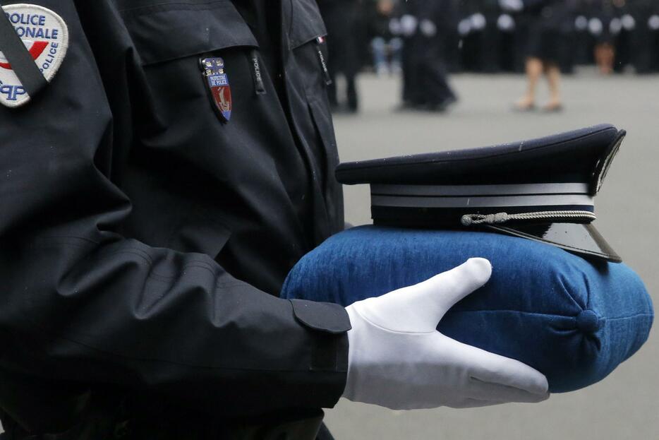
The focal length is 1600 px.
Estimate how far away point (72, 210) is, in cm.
132.6
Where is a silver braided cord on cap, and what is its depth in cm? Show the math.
Location: (524, 217)
Edge pixels: (461, 220), (593, 215)
Apparent size = sqrt((593 - 461)**2 + (220 - 215)**2) = 132 px
True size ~ 12.3 cm
Depth = focal length * true size / apparent size = 1600 * 12.3 / 132 = 149.1 cm
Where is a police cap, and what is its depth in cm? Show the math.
Location: (499, 188)
Edge pixels: (341, 181), (601, 186)
Apparent size = sqrt((601 - 341)**2 + (186 - 181)**2) = 260 px
True size ~ 24.3 cm
Depth = focal length * true size / apparent size = 1600 * 24.3 / 260 = 149.5 cm
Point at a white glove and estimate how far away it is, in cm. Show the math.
Location: (429, 354)
Edge pixels: (350, 330), (546, 381)
Apparent size = sqrt((546 - 350)**2 + (381 - 330)**2) = 203 px
True size ~ 18.0 cm
Depth = focal length * true size / apparent size = 1600 * 18.0 / 203 = 141.9 cm
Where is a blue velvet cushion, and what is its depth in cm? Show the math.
Location: (502, 311)
Edge pixels: (307, 254), (649, 330)
Apparent size = sqrt((649 - 307)**2 + (330 - 254)**2) = 350 px
True size ~ 31.5 cm
Depth = focal length * true size / apparent size = 1600 * 31.5 / 350 = 144.0 cm
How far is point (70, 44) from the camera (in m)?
1.332
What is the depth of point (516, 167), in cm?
147.6
